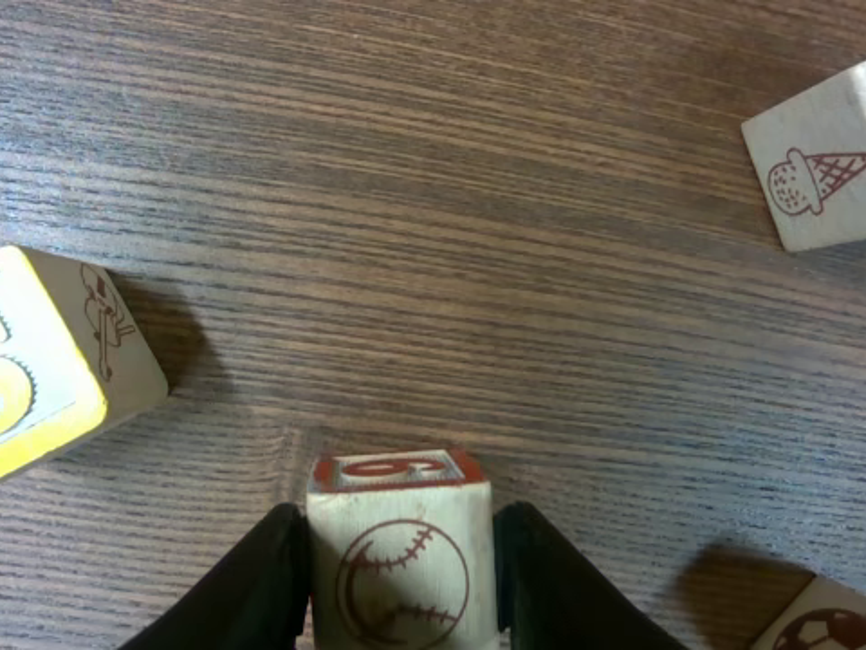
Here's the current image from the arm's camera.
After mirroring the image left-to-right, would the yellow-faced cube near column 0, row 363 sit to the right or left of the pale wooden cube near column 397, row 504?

Right

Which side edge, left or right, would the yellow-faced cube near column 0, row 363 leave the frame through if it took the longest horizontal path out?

Right

